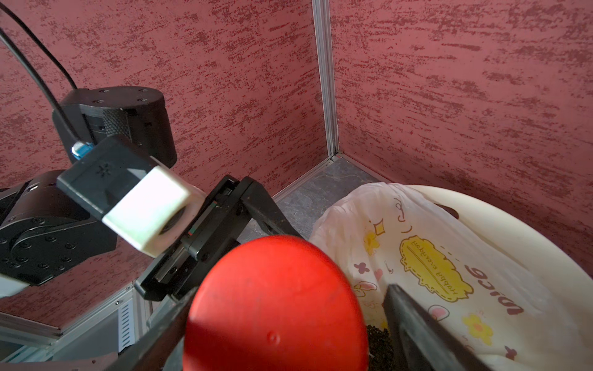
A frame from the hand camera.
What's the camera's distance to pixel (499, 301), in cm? Depth: 25.3 cm.
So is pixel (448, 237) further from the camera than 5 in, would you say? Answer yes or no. Yes
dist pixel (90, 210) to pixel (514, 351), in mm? My estimate is 424 mm.
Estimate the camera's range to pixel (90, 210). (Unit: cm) Roughly 8.3 cm from the viewpoint.
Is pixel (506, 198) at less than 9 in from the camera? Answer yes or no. No
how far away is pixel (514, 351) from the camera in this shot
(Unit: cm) Approximately 24.9 cm.
